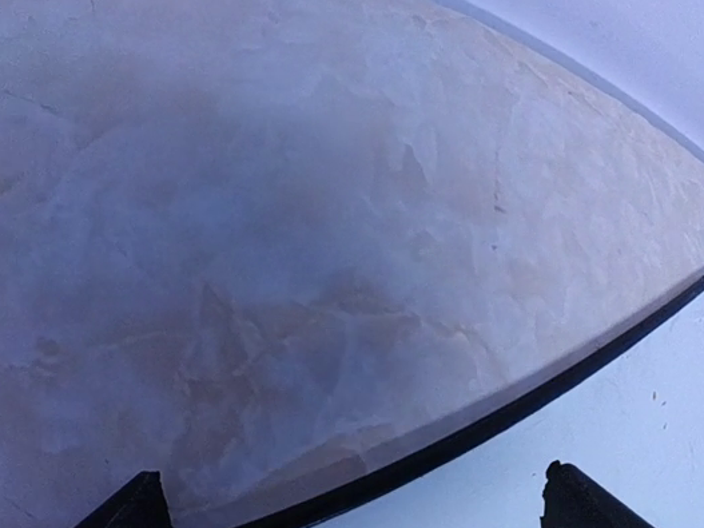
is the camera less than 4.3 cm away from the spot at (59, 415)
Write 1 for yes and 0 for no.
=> 0
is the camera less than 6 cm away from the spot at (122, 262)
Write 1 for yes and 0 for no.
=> 0
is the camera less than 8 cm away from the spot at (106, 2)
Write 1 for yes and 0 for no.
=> 0
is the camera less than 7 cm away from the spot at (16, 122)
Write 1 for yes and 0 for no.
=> 0
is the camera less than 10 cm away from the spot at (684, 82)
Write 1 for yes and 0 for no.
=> 0
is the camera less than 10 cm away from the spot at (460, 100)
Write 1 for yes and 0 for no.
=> 0
